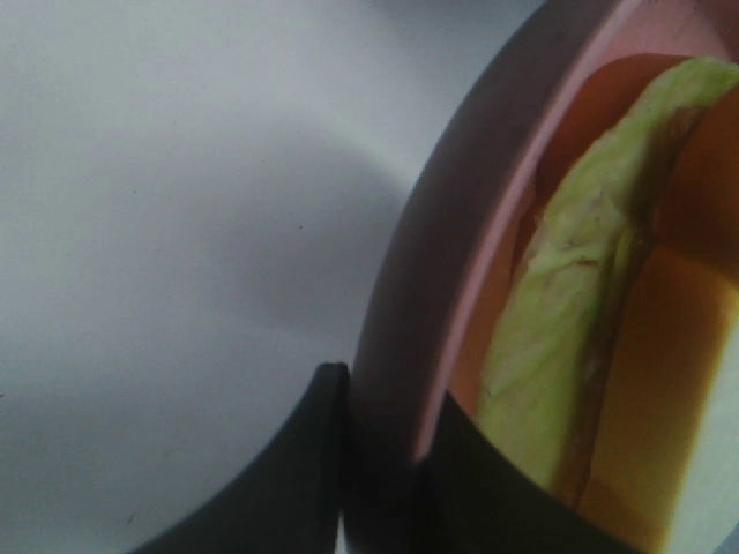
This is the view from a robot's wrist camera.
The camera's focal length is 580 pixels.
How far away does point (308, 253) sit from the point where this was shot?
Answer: 286 millimeters
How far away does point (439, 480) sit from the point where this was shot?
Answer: 75 millimeters
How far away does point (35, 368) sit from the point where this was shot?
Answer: 210 millimeters
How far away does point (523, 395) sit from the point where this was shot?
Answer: 123 millimeters
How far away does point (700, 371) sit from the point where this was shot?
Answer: 108 millimeters
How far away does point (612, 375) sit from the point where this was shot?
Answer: 119 millimeters
